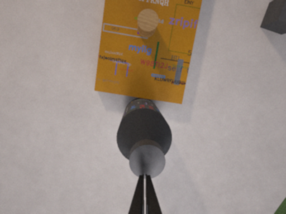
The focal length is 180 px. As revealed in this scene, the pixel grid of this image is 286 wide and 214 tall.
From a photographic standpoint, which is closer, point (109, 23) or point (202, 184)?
point (109, 23)

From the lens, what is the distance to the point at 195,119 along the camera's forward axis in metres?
0.343

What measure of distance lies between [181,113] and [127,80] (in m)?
0.118

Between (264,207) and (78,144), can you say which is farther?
(264,207)

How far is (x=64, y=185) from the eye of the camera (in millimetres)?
356

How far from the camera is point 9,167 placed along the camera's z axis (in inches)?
13.63

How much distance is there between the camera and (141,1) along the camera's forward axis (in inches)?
11.29

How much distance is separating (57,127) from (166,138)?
0.770ft

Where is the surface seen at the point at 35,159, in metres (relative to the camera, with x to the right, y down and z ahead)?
(-0.202, 0.100, 0.346)

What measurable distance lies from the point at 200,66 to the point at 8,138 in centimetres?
37.5

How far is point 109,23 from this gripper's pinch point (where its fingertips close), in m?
0.246

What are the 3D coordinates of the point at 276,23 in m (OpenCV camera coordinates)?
(0.212, -0.133, 0.289)

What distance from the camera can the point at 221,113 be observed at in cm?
34.3

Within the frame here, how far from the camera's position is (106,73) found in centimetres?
30.3

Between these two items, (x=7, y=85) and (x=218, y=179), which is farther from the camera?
(x=218, y=179)

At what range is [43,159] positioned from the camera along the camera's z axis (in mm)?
346

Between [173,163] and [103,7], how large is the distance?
0.310 m

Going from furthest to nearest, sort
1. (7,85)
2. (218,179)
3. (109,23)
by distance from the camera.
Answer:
1. (218,179)
2. (7,85)
3. (109,23)

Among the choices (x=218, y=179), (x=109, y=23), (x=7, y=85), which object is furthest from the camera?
(x=218, y=179)

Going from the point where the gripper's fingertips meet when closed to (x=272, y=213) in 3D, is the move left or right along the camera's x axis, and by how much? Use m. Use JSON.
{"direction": "right", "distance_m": 0.269}

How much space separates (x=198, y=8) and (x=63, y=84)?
260 mm

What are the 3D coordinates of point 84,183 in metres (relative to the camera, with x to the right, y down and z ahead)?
(-0.115, 0.150, 0.357)

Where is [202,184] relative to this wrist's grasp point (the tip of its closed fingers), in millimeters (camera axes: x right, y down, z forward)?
(118, 98, 221)

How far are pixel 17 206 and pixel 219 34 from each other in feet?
1.646

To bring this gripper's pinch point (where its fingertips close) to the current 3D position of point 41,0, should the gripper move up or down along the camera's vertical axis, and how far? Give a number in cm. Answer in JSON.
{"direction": "up", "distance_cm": 23.4}

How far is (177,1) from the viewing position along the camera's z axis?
289 mm

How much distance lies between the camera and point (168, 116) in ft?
1.117
